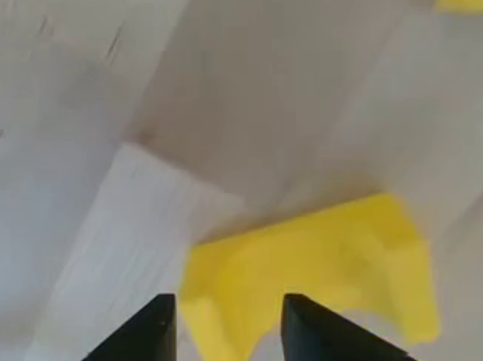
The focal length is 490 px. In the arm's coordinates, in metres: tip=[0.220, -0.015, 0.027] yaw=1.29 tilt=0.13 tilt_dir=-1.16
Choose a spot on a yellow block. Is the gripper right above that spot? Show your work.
Yellow block: at (311, 283)
Going straight down, the gripper lands at: (222, 262)
Offset right in the picture: about 0.025 m
Offset up in the picture: about -0.004 m
Picture right, in the arm's axes = (cos(yaw), sin(yaw)) = (cos(1.29), sin(1.29)) = (0.277, 0.961)
Picture up, in the arm's axes = (-sin(yaw), cos(yaw)) = (-0.961, 0.277)
Move = offset right * picture right + offset up * picture up = 0.025 * (0.277, 0.961) + (-0.004) * (-0.961, 0.277) = (0.011, 0.023) m
Target = tip + move = (0.220, -0.015) + (0.011, 0.023) = (0.231, 0.008) m
Distance to move = sqrt(0.011^2 + 0.023^2) = 0.025 m
Lined up (within 0.02 m)? 0.025 >= 0.02, so no
